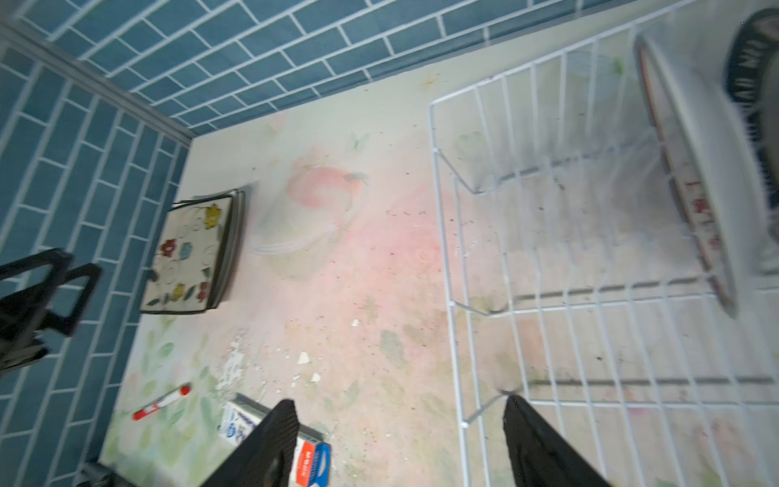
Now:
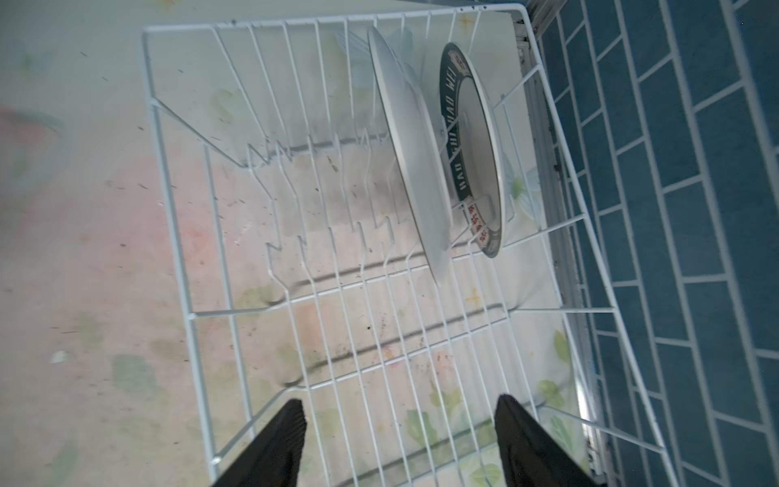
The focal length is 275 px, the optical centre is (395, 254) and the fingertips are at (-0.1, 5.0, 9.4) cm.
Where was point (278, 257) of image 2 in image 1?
[502, 270]
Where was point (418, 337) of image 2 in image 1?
[676, 388]
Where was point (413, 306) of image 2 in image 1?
[669, 346]
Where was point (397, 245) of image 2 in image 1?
[644, 268]
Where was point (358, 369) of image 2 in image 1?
[587, 400]
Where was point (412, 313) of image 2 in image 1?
[666, 355]
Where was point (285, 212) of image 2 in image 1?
[510, 230]
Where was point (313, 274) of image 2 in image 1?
[537, 289]
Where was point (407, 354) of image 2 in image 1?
[661, 403]
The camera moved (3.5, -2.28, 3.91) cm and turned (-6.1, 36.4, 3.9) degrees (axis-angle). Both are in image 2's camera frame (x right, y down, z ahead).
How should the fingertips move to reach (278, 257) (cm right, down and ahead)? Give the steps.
Same point in image 1: (502, 270)
Lens distortion: small
Corrected for the turn = (502, 270) rotated by (6.1, -36.4, -3.9) degrees = (320, 239)
Parallax in x = 320 − 278 = 42 px
Pixels from centre = 320 − 395 = -75 px
Depth = (focal length × move right − pixels from centre × move ahead) ÷ parallax = (275 × 3.5 − (-75) × 3.91) ÷ 42 = (962.5 − (-293.25)) ÷ 42 = 1255.75 ÷ 42 = 29.9 cm
Right of the camera = (x − centre x) × depth ÷ focal length = (278 − 395) × 29.9 ÷ 275 = -12.7 cm
Down from the camera = (y − centre y) × depth ÷ focal length = (257 − 254) × 29.9 ÷ 275 = 0.3 cm
From the fingertips = (right, down, depth) − fingertips = (-12.7, 0.3, 29.9) − (-0.1, 5.0, 9.4) = (-12.6, -4.7, 20.5) cm
Would closing now pinch that exact spot? no
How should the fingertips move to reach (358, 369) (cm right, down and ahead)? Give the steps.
Same point in image 1: (587, 400)
Lens distortion: small
Corrected for the turn = (587, 400) rotated by (6.1, -36.4, -3.9) degrees = (391, 336)
Parallax in x = 391 − 358 = 33 px
Pixels from centre = 391 − 395 = -4 px
Depth = (focal length × move right − pixels from centre × move ahead) ÷ parallax = (275 × 3.5 − (-4) × 3.91) ÷ 33 = (962.5 − (-15.64)) ÷ 33 = 978.14 ÷ 33 = 29.6 cm
Right of the camera ≈ -4.1 cm
Down from the camera ≈ 11.5 cm
From the fingertips = (right, down, depth) − fingertips = (-4.1, 11.5, 29.6) − (-0.1, 5.0, 9.4) = (-4.0, 6.5, 20.2) cm
Would closing now pinch that exact spot? no
